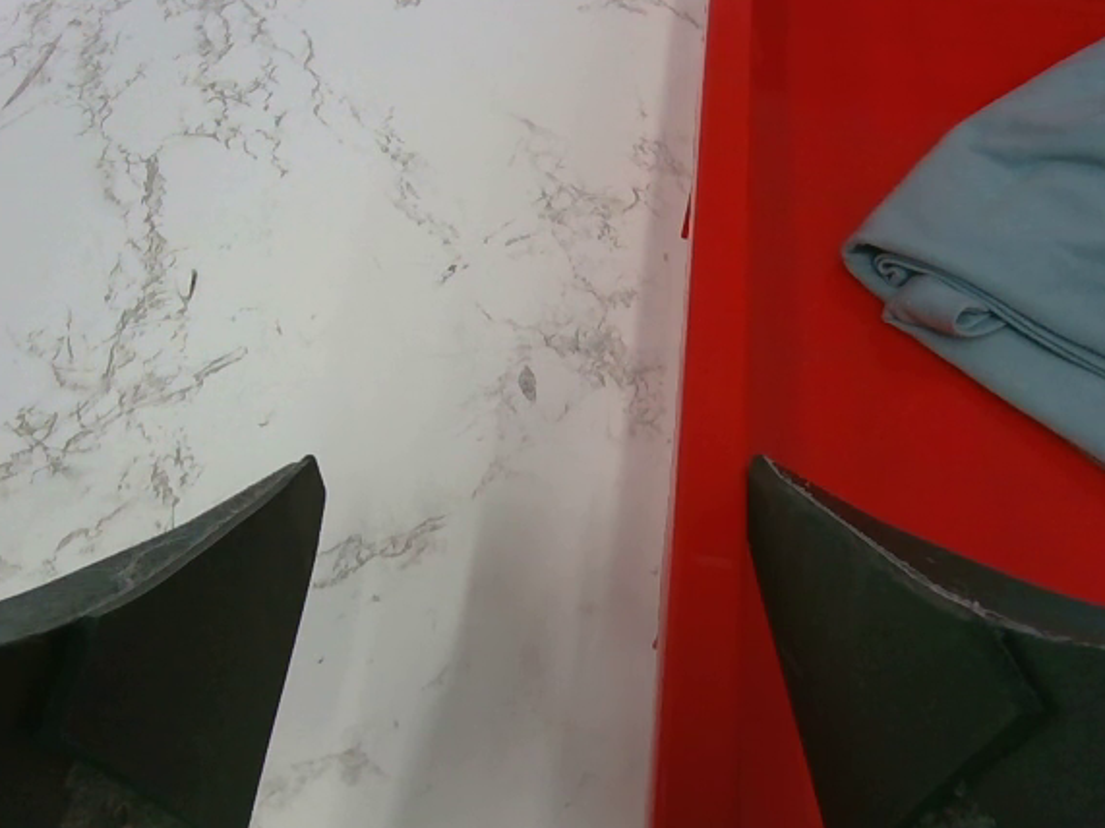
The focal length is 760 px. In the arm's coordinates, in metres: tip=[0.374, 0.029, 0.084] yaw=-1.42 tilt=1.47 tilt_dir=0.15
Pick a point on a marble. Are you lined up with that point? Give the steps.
Marble: pixel (293, 184)
Where the gripper would land, going straight down: (524, 607)
Error right in the picture ≈ -0.090 m
Error up in the picture ≈ 0.164 m
Picture right, in the arm's axes = (cos(yaw), sin(yaw)) = (cos(-1.42), sin(-1.42)) = (0.150, -0.989)
Picture up, in the arm's axes = (-sin(yaw), cos(yaw)) = (0.989, 0.150)
Move = error right × picture right + error up × picture up = -0.090 × (0.150, -0.989) + 0.164 × (0.989, 0.150) = (0.149, 0.114) m
New position = tip + move = (0.374, 0.029) + (0.149, 0.114) = (0.523, 0.143) m
Length of the move = √(0.149² + 0.114²) = 0.188 m
Lined up (within 0.02 m)? 0.188 ≥ 0.02, so no
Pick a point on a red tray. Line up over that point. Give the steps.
Red tray: pixel (867, 28)
Where the gripper would land, going straight down: (524, 607)
Error right in the picture ≈ 0.161 m
Error up in the picture ≈ 0.270 m
Picture right, in the arm's axes = (cos(yaw), sin(yaw)) = (cos(-1.42), sin(-1.42)) = (0.150, -0.989)
Picture up, in the arm's axes = (-sin(yaw), cos(yaw)) = (0.989, 0.150)
Move = error right × picture right + error up × picture up = 0.161 × (0.150, -0.989) + 0.270 × (0.989, 0.150) = (0.291, -0.119) m
New position = tip + move = (0.374, 0.029) + (0.291, -0.119) = (0.665, -0.090) m
Length of the move = √(0.291² + (-0.119)²) = 0.314 m
Lined up to begin with (within 0.02 m)? 0.314 ≥ 0.02, so no
